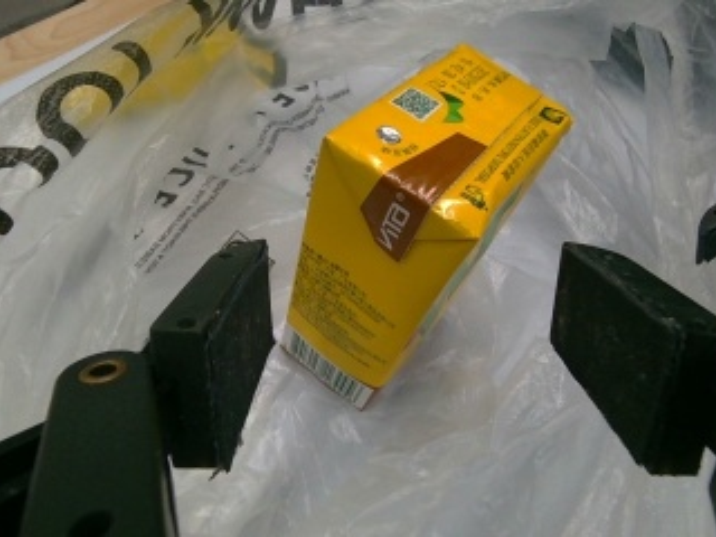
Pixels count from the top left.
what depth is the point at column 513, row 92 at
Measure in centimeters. approx. 13 cm
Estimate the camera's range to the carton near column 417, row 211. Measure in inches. approx. 4 in
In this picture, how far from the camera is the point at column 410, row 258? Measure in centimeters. approx. 11 cm
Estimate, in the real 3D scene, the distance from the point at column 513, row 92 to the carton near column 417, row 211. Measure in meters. approx. 0.05 m
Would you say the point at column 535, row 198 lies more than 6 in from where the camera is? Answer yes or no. yes
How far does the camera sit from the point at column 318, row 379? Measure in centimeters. approx. 19 cm
